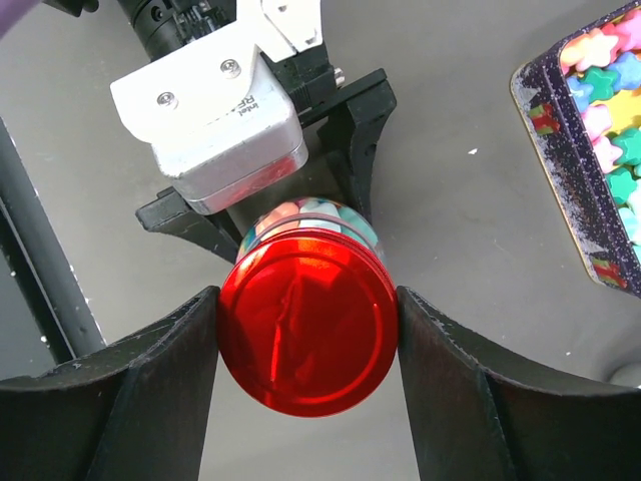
Question: The red round lid at [307, 316] within 40mm of the fingers' ends? Return a boolean.
Answer: true

